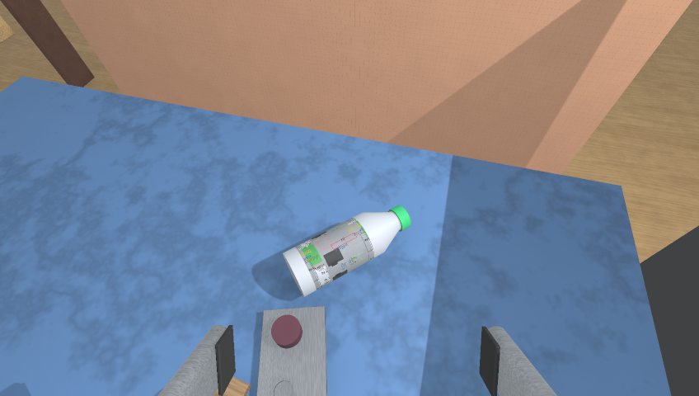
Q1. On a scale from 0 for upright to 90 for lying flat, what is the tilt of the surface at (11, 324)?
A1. 90 deg

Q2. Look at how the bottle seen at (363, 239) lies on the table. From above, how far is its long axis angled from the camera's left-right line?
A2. 31 deg

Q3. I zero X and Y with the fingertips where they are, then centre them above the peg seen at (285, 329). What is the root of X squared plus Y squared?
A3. 94 millimetres

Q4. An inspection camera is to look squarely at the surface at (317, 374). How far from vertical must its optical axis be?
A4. 0 deg

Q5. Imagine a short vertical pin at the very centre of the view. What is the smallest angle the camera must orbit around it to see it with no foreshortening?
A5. 54 deg

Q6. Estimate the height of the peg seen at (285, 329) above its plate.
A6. 14 millimetres

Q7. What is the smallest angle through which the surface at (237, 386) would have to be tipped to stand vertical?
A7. 90 deg

